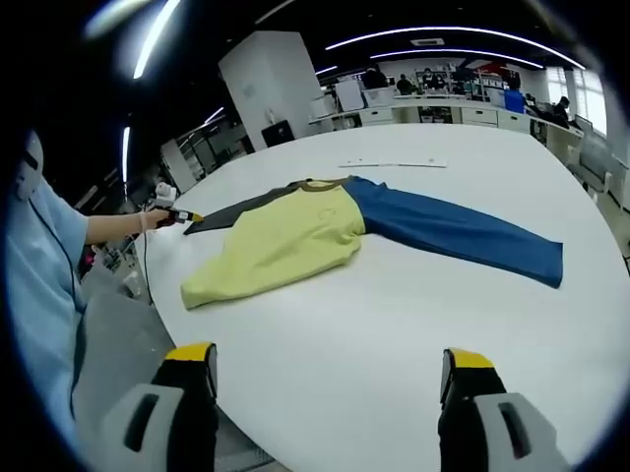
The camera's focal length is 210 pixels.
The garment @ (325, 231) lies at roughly 293 mm from the camera.
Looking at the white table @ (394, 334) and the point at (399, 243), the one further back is the point at (399, 243).
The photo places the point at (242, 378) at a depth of 181 mm.
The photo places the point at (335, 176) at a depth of 505 mm.
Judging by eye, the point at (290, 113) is 2344 mm from the camera.
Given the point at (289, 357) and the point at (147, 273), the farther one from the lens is the point at (147, 273).
